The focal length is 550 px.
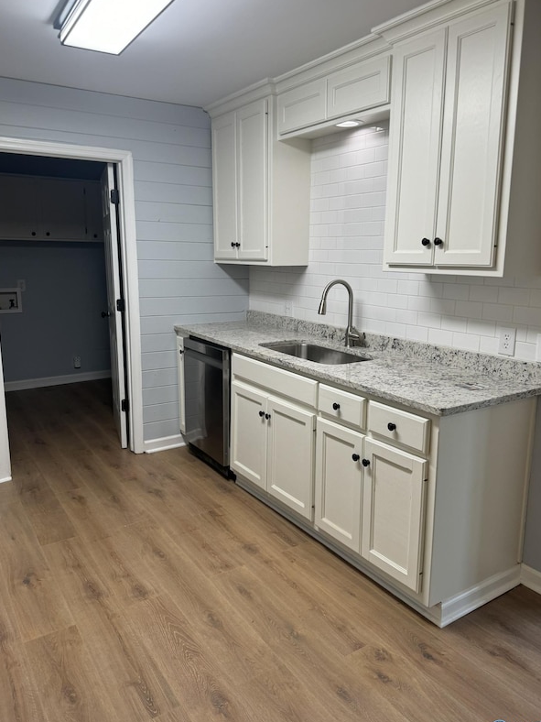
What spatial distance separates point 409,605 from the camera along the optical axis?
7.53 feet

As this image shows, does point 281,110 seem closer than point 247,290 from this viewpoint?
Yes

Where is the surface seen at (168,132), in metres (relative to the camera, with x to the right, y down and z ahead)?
(-0.71, -1.59, 3.78)

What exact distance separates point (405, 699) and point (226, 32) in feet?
9.31

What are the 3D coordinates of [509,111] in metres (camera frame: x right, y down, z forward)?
(0.89, -0.93, 2.02)

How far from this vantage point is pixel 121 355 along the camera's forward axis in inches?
156

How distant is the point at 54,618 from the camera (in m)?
2.24

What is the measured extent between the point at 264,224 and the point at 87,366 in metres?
3.43

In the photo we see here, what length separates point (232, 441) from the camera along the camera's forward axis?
3435mm

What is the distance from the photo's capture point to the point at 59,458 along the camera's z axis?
3.94m

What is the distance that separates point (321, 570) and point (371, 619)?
1.28 ft

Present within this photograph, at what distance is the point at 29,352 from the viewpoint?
5.77m

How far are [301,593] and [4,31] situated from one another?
294 cm

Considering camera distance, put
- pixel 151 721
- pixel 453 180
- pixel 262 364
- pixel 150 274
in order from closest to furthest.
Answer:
pixel 151 721 < pixel 453 180 < pixel 262 364 < pixel 150 274

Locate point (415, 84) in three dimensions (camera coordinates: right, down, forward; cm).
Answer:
(62, -118, 233)

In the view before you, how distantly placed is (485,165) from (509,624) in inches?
71.4

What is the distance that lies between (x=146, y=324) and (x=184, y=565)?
1.84 meters

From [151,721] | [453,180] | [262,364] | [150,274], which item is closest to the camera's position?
[151,721]

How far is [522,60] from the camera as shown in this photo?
6.48 feet

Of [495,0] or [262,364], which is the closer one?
[495,0]

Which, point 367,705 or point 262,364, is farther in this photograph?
point 262,364

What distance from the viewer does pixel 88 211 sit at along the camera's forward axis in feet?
18.7

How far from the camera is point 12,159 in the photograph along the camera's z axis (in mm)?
4681
